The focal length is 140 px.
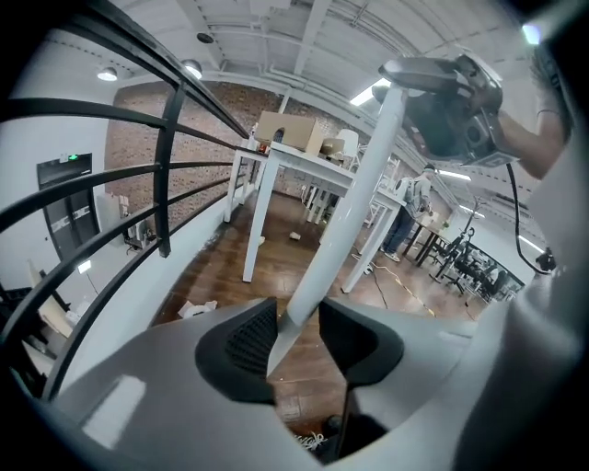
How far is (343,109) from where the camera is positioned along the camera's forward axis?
276.9cm

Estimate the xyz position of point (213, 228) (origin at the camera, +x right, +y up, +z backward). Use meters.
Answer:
(-0.742, 0.032, -1.178)

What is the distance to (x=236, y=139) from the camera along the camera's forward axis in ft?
9.282

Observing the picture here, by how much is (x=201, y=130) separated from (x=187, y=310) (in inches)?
155.36

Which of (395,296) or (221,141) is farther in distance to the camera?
(395,296)

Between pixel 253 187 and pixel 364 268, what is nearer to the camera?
pixel 364 268

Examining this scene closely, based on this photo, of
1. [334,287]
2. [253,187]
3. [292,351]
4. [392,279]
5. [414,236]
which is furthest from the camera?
[253,187]

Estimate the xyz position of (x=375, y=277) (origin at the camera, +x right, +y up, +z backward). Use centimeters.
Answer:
(89.4, -50.0, -136.3)

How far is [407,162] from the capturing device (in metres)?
3.575

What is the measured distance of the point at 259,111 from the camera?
2.616m

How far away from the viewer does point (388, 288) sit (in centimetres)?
123.7

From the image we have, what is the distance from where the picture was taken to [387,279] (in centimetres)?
140.5

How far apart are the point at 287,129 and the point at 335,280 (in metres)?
1.112

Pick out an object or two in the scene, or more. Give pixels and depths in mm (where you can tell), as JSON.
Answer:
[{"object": "pole", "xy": [340, 221]}, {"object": "paper", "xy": [197, 309], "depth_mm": 520}]

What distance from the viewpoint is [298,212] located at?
259.9cm

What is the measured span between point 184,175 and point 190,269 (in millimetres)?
3597

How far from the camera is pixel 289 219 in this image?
2.120 meters

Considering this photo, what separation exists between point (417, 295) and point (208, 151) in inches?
189.65
